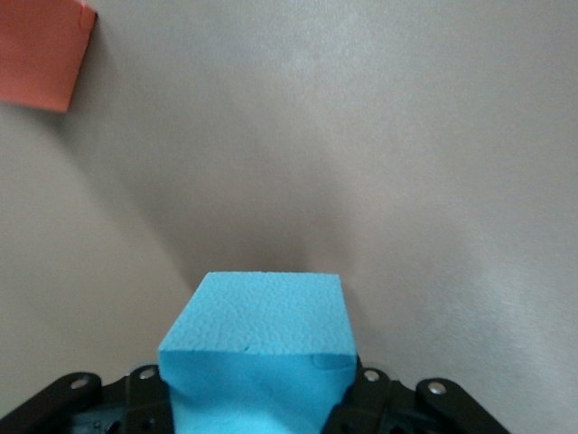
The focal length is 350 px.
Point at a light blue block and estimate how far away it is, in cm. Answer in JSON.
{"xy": [257, 356], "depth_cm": 10.2}
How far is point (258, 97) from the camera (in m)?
0.182
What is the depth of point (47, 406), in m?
0.096
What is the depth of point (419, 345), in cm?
19.2
